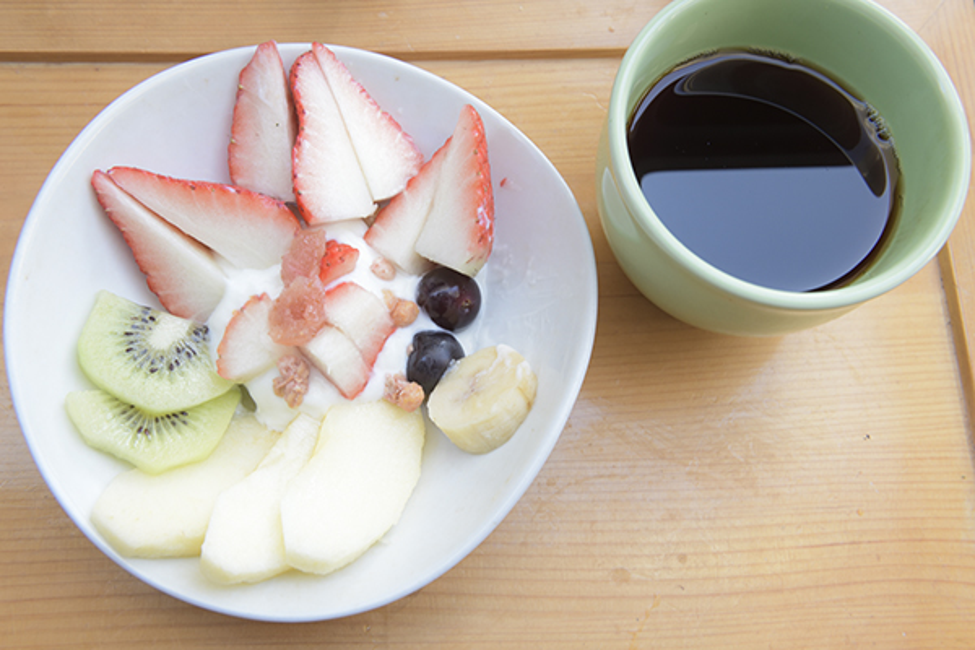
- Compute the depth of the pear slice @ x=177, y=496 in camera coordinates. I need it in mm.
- 213 millimeters
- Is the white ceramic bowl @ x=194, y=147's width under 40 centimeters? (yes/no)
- yes
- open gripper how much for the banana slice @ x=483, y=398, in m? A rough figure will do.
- 0.03 meters
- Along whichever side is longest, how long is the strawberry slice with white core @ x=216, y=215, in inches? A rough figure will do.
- 2 inches
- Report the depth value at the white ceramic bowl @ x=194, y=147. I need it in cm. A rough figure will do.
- 23 centimeters
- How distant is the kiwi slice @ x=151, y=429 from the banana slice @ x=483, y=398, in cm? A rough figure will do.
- 9 centimeters
